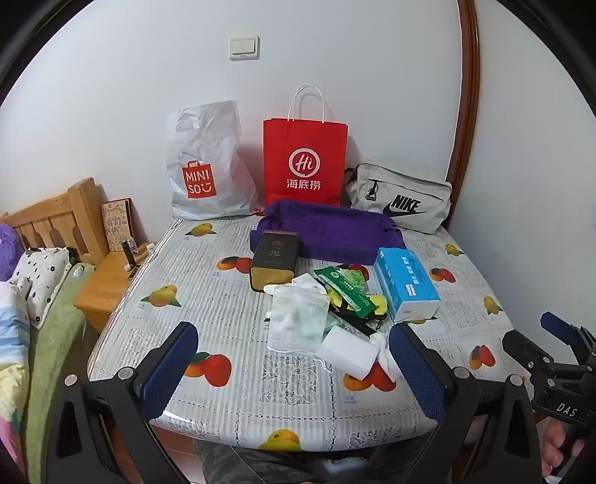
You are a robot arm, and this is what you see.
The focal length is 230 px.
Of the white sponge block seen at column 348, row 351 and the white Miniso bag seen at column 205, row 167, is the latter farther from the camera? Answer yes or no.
Yes.
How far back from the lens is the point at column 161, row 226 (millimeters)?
809 millimeters.
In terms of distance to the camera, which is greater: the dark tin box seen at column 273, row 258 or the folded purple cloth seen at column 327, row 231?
The folded purple cloth.
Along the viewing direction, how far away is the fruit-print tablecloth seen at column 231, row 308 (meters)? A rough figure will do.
0.39 meters.
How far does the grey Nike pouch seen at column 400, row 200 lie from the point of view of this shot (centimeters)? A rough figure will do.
62 centimeters.
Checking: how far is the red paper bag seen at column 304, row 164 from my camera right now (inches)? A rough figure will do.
23 inches.
